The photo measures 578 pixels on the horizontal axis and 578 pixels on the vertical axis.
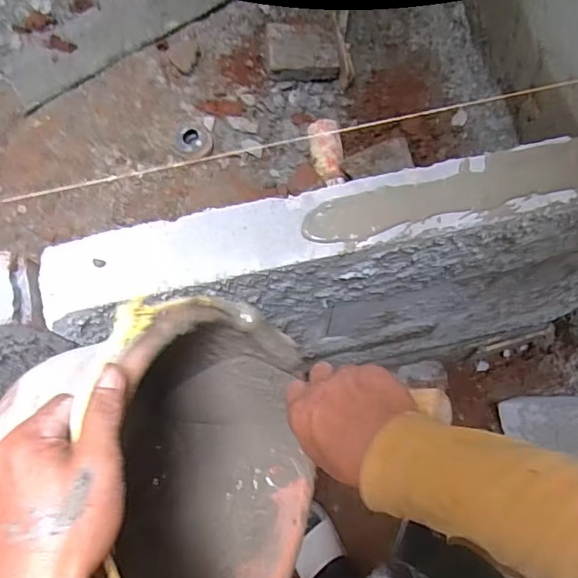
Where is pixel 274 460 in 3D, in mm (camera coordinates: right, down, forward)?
(-15, 176, 542)

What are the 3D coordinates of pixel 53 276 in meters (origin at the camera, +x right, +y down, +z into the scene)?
(-0.230, -0.012, 0.517)

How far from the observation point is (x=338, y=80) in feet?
5.110

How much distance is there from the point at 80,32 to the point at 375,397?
5.032 feet

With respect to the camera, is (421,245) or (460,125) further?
(460,125)

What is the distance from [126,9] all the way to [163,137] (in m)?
0.423

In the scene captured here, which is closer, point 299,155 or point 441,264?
point 441,264

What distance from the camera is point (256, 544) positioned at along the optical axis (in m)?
0.509

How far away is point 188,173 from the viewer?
54.07 inches

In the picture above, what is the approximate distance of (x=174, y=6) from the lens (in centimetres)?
150.2

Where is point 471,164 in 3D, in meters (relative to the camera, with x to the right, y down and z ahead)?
(0.186, -0.127, 0.537)

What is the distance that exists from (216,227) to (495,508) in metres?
0.350

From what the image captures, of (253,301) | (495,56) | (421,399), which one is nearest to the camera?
(421,399)

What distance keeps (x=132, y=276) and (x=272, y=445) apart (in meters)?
0.221

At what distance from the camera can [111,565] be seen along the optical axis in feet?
0.971

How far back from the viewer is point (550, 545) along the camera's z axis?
25.6 centimetres

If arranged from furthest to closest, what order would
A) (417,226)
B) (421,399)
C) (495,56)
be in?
(495,56)
(417,226)
(421,399)

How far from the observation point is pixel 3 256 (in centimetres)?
51.6

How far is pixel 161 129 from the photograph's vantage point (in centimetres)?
142.9

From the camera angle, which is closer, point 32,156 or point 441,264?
point 441,264

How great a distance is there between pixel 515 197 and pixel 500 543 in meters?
0.351

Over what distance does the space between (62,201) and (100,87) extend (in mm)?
331

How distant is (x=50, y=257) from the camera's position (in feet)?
1.707
